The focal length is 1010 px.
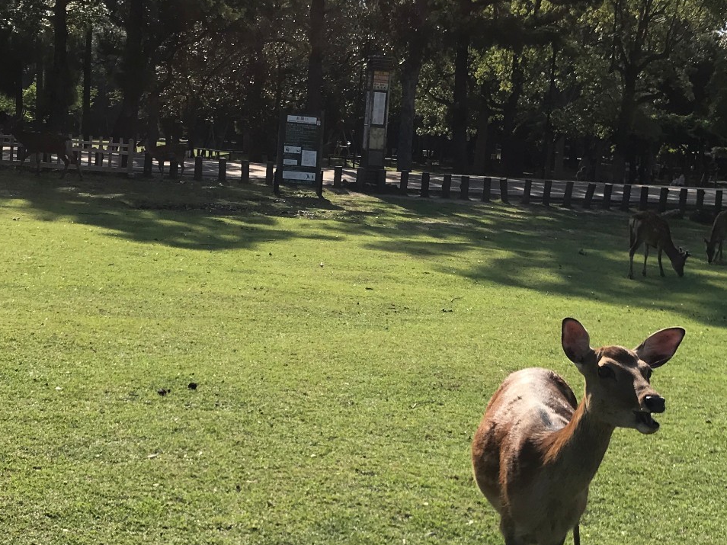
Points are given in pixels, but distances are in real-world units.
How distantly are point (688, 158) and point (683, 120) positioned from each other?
30.9ft

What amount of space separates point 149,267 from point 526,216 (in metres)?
16.4

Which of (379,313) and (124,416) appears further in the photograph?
(379,313)

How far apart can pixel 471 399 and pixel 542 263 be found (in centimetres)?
1043

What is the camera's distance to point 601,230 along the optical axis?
25.9m

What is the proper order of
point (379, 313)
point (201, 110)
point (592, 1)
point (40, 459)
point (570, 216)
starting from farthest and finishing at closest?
point (201, 110)
point (592, 1)
point (570, 216)
point (379, 313)
point (40, 459)

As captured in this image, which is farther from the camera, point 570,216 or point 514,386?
point 570,216

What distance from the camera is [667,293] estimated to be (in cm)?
1505

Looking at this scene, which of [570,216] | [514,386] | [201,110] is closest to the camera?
[514,386]

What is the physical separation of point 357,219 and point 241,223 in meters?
4.35

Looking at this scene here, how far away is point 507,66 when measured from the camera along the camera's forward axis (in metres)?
51.7

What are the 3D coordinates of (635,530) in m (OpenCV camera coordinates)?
(1.54, 1.46, 5.61)

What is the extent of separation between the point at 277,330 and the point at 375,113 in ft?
73.9

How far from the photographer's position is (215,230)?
1968 centimetres

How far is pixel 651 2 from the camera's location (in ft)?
139

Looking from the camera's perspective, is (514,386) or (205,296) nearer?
(514,386)

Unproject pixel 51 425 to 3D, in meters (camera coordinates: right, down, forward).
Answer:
(-2.02, 1.00, 6.58)

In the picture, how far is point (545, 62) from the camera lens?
50676 millimetres

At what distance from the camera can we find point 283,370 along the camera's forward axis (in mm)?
8560

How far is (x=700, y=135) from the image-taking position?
54150mm

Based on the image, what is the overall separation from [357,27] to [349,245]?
23.2 meters

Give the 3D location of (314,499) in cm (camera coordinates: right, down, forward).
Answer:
(-28, 130, 574)

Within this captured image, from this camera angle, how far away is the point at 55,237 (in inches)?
629
